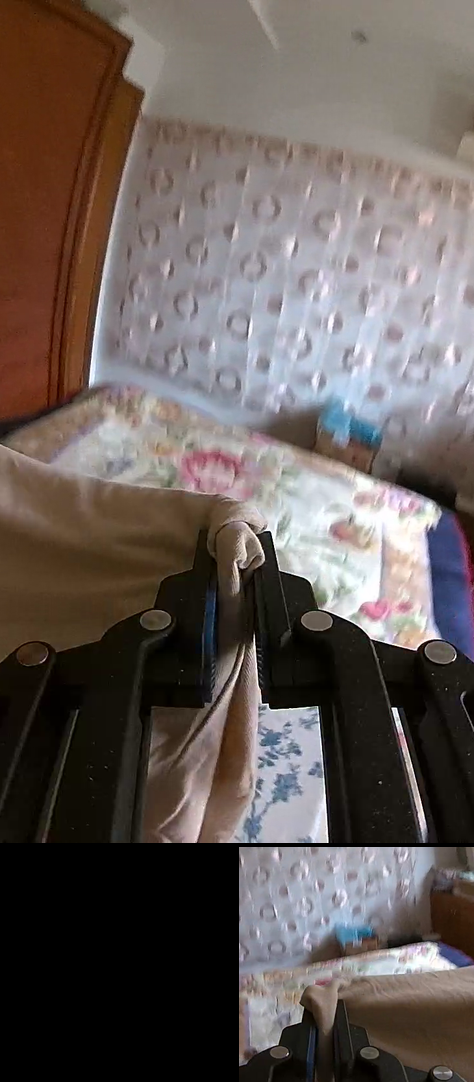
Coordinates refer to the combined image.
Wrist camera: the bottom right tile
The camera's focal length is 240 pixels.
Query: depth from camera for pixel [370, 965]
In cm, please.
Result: Roughly 138.5 centimeters from the viewpoint.
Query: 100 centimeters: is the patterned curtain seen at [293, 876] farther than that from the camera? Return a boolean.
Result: true
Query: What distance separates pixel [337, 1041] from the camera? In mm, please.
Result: Maybe 84 millimeters.
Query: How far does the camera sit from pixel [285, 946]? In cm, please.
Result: Roughly 196.0 centimeters from the viewpoint.
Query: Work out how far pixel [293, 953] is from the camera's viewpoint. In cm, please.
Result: Depth: 200.0 centimeters.
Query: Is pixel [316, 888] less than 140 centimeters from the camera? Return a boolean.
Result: false
